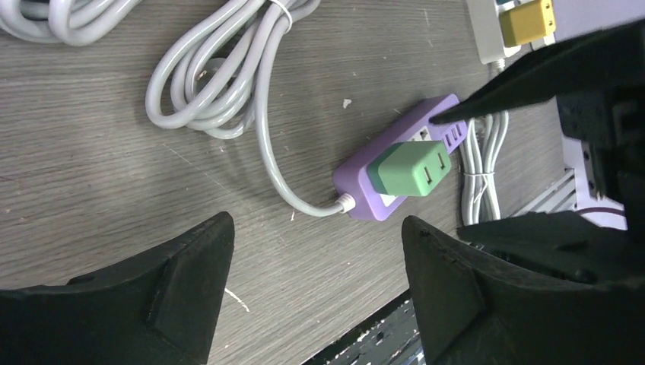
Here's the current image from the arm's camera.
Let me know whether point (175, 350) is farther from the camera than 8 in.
Nope.
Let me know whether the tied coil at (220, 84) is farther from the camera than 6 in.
Yep.
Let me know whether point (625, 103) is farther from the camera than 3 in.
Yep.
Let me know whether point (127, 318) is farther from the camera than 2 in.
Yep.
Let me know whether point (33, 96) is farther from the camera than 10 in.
Nope.
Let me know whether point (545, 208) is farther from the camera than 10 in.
Yep.
